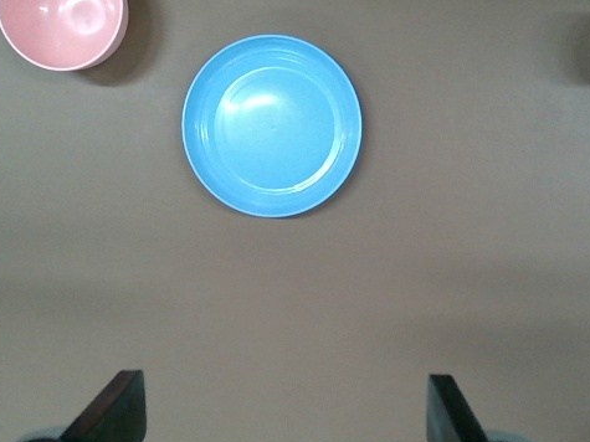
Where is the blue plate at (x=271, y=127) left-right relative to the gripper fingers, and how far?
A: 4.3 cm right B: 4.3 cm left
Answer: B
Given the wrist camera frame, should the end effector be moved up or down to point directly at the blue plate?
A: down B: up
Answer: B
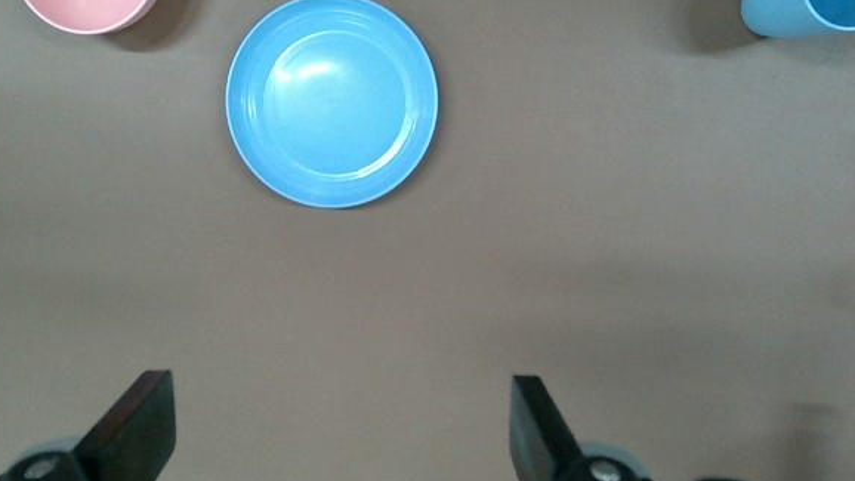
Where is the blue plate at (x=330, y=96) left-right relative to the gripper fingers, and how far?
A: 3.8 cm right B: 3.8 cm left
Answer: B
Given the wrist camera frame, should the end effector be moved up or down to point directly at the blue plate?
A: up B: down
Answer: A
